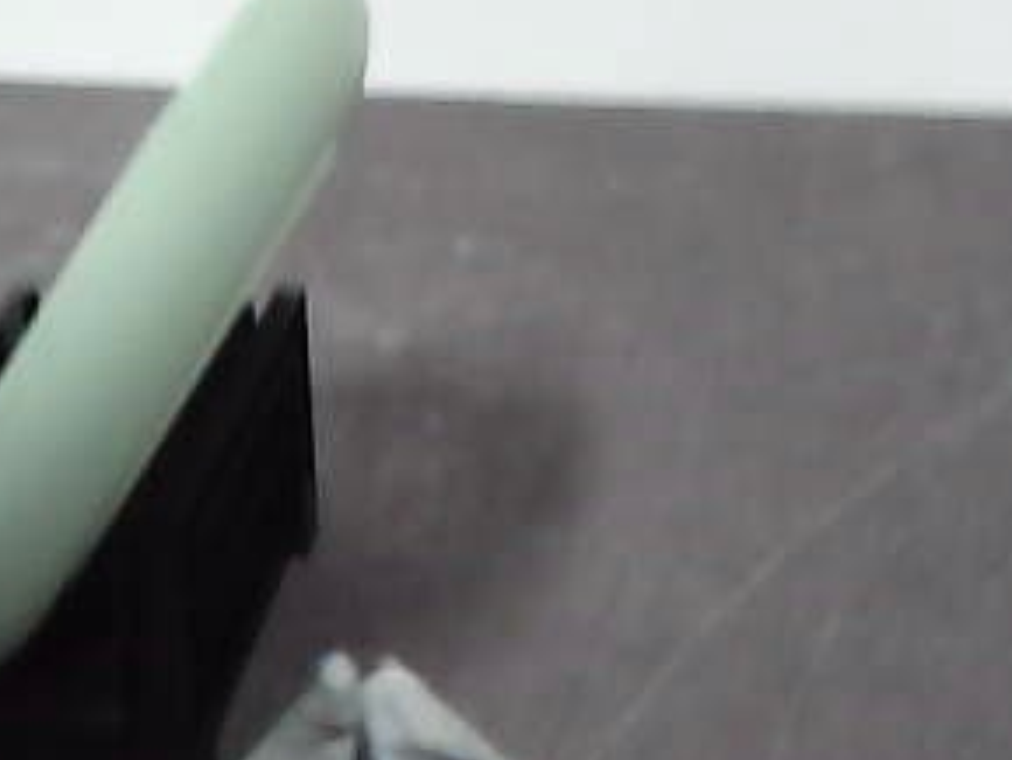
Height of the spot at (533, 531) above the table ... 0 inches
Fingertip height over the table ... 6 inches
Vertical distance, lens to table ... 10 inches
